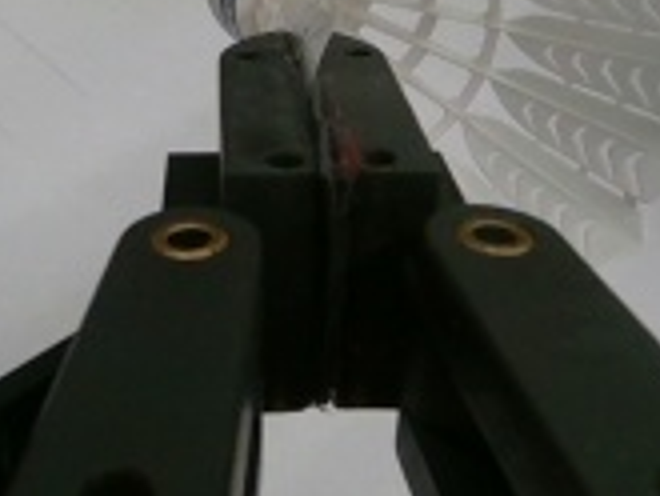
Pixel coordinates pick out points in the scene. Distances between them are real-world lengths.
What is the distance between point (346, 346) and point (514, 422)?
0.098 feet

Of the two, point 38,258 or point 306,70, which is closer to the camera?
point 306,70

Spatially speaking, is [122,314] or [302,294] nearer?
[122,314]

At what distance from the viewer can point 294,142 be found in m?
0.092

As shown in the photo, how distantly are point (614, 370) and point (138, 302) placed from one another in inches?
1.42

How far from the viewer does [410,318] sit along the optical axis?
8.8 cm

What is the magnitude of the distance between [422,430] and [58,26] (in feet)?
0.857

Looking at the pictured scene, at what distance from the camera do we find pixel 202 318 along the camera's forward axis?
68mm

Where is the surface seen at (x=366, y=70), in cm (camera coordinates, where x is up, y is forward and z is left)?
(2.3, 11.0, -0.4)

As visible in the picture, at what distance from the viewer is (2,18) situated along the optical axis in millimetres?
297

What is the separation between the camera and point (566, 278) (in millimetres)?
75

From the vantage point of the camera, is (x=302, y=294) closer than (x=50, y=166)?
Yes

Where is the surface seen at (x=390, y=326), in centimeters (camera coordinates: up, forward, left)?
(-0.8, 9.1, -0.6)

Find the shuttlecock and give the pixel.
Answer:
(490,22)

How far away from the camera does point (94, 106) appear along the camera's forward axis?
28.6 cm

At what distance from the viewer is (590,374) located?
64 mm

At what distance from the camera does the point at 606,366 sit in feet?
0.212
